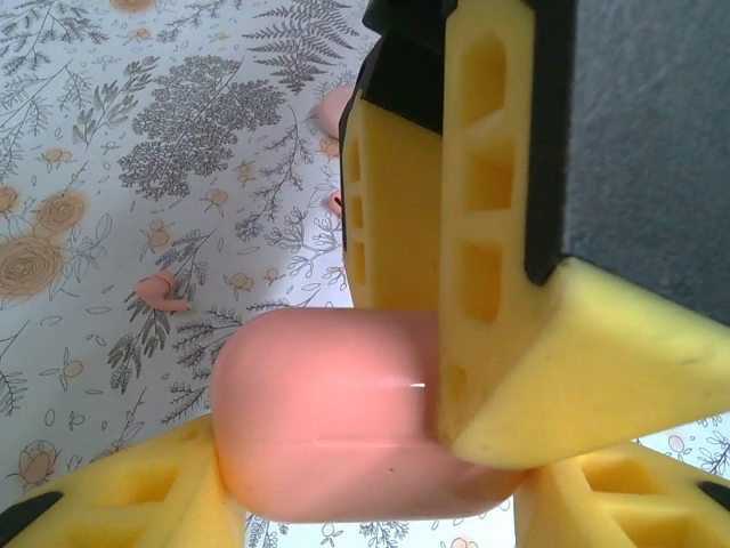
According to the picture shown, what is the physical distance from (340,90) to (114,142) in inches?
6.65

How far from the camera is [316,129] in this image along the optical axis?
344mm

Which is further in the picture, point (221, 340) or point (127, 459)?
point (221, 340)

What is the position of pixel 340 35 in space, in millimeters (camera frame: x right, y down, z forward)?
(-26, -220, 407)

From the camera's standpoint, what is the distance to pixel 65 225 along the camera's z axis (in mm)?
280

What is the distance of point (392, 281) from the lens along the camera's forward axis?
0.098 meters

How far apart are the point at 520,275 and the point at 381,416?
0.106 feet

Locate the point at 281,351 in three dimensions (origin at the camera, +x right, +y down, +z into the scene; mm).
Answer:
(-13, 11, 65)

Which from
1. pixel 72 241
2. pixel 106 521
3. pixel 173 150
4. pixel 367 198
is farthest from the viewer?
pixel 173 150

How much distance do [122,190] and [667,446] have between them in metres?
0.373

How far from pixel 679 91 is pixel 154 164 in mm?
331

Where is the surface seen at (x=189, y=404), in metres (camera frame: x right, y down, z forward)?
(-0.095, 0.069, 0.234)

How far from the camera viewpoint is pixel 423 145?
0.323 ft

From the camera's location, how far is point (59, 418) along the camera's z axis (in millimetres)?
224

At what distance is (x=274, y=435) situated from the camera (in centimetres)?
6.4

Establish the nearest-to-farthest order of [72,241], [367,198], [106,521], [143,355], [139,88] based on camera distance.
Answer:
[106,521], [367,198], [143,355], [72,241], [139,88]

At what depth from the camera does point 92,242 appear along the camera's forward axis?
0.904 ft

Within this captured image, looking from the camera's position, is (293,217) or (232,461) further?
(293,217)

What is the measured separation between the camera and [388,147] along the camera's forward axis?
0.097m

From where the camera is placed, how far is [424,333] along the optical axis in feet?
0.227

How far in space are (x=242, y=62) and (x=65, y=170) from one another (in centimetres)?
16.6
